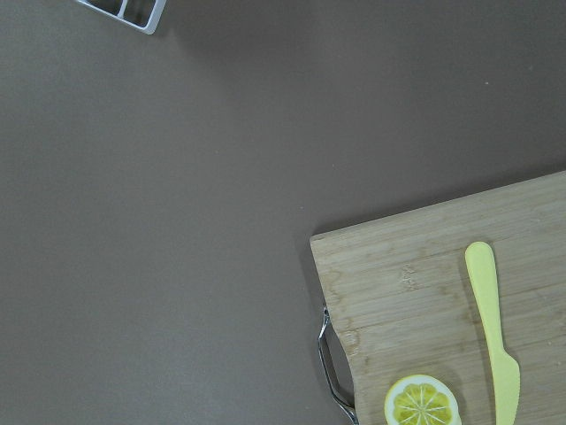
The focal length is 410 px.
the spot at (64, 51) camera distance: 0.35 m
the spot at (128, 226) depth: 0.37 m
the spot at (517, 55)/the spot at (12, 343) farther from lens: the spot at (12, 343)
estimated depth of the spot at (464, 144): 0.34 m
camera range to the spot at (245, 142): 0.35 m
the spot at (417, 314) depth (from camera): 0.34 m
